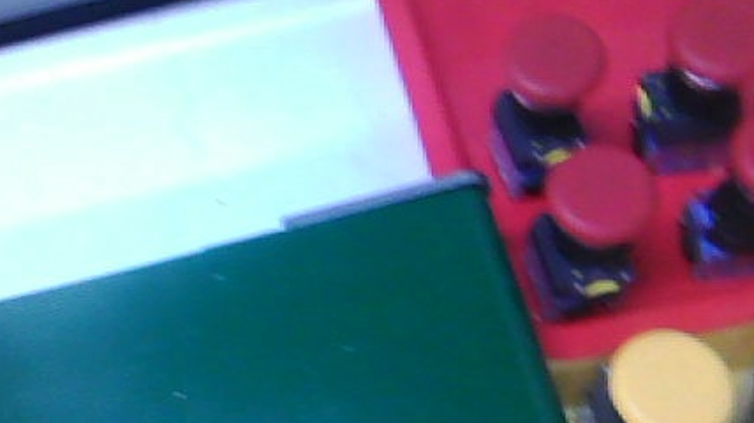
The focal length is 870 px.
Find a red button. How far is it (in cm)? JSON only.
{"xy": [601, 191], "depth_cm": 30.6}
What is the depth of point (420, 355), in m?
0.304
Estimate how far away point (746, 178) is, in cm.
30.5
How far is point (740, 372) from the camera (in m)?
0.352
